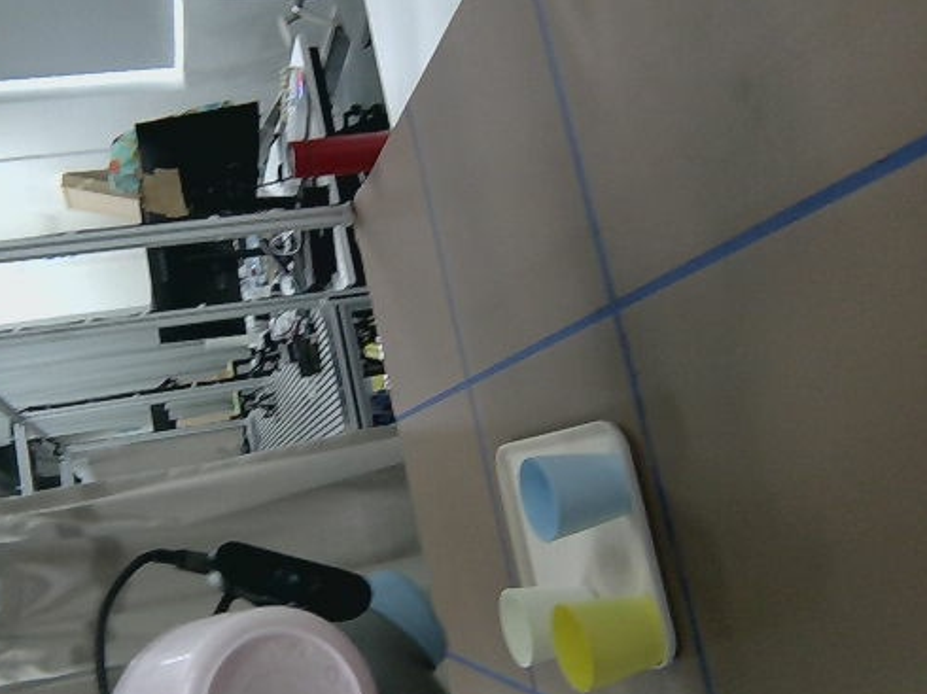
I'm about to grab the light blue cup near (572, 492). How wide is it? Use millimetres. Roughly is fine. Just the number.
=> 66
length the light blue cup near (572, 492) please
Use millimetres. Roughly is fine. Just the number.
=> 96
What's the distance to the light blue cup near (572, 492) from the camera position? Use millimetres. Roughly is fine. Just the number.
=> 745
